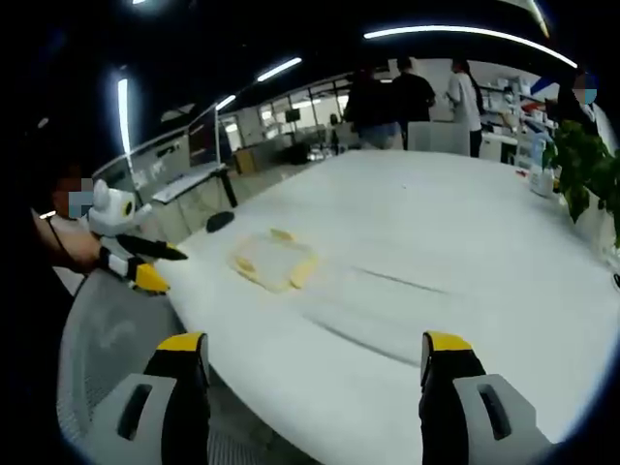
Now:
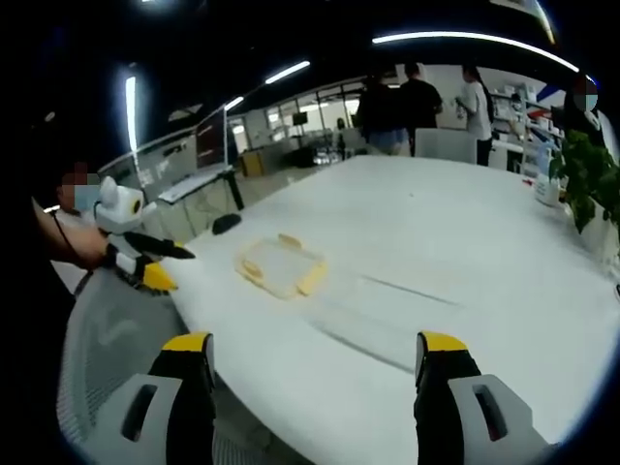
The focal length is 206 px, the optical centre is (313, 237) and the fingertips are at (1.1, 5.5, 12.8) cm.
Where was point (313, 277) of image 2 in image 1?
[305, 270]
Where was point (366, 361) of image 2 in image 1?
[362, 354]
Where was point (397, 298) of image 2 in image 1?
[391, 290]
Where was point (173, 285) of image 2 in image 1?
[166, 285]
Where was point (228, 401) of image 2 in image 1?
[228, 399]
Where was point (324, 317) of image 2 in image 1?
[317, 309]
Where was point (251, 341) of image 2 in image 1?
[245, 337]
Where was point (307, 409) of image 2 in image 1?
[304, 404]
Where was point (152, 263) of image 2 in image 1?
[144, 263]
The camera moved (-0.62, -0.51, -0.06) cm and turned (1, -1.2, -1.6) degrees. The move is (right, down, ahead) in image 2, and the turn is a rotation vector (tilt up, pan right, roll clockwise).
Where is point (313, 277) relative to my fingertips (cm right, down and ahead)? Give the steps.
Match in image 1: (305, 270)
Lens distortion: small
With the camera's turn undone = (305, 270) rotated by (-1, 1.2, 1.6) degrees = (308, 273)
Disparity in x = 308 − 313 = -5 px, too small to triangulate
Depth ≈ 32.2 cm
Right of the camera = (x − centre x) × depth ÷ focal length = (313 − 313) × 32.2 ÷ 206 = 0.0 cm
Down from the camera = (y − centre y) × depth ÷ focal length = (277 − 237) × 32.2 ÷ 206 = 6.3 cm
From the fingertips = (right, down, depth) − fingertips = (0.0, 6.3, 32.2) − (1.1, 5.5, 12.8) = (-1.1, 0.8, 19.4) cm
Is that point where the fingertips would close? no
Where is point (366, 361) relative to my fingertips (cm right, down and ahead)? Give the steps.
Match in image 1: (362, 354)
Lens distortion: too large to triangulate
Depth ≈ 18.7 cm
Right of the camera ≈ 5.8 cm
Down from the camera ≈ 13.4 cm
From the fingertips = (right, down, depth) − fingertips = (5.8, 13.4, 18.7) − (1.1, 5.5, 12.8) = (4.7, 7.9, 5.9) cm
Is that point where the fingertips would close? no
